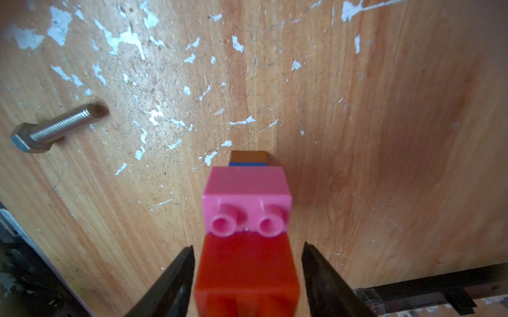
Input: Shifting the grey metal bolt near 41,134 which way, left or right in the camera view, would widen the horizontal gap between it and the pink brick near 247,198?
Output: left
Input: Treating the image as a 2D array with row 0 at the bottom, is the pink brick near 247,198 in a higher-numbered row than the grey metal bolt near 41,134?
Output: no
Input: In the OpenGL convention, where the camera looks down the negative z axis, which object has the more negative z value, the grey metal bolt near 41,134 or the pink brick near 247,198?
Output: the grey metal bolt
Input: Scanning the gripper left-to-right across the camera view, does it line up with the grey metal bolt near 41,134 before or after crossing where it is now?
Output: before
